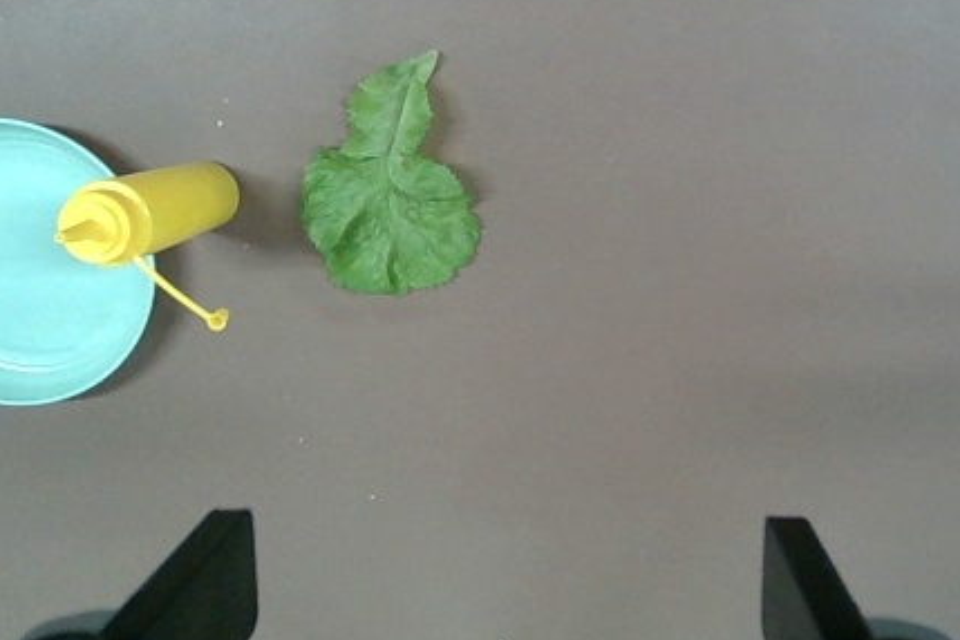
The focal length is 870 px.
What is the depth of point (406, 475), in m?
0.64
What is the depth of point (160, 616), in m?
0.12
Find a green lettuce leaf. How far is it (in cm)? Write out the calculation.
Location: (390, 193)
Opposite edges: (357, 88), (410, 292)
Span in pixels = sqrt((410 - 357)^2 + (292 - 88)^2) = 211 px
Actual span ≈ 14.5 cm
Depth = focal length * actual span / span in pixels = 870 * 14.5 / 211 = 59.8 cm
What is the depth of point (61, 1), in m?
0.58
